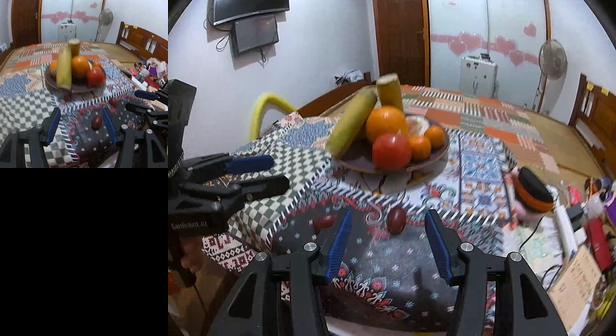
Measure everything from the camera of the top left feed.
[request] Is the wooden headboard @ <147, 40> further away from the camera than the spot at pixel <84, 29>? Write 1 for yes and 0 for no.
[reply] 0
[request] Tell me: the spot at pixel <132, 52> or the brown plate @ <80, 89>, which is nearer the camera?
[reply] The brown plate @ <80, 89>.
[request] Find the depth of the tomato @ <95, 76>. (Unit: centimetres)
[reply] Around 21.4 centimetres.
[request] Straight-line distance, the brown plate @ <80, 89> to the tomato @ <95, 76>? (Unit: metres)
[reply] Around 0.050 metres.
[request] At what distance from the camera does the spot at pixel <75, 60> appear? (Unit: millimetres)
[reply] Around 230 millimetres.
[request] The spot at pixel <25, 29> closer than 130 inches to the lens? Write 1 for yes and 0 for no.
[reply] 1
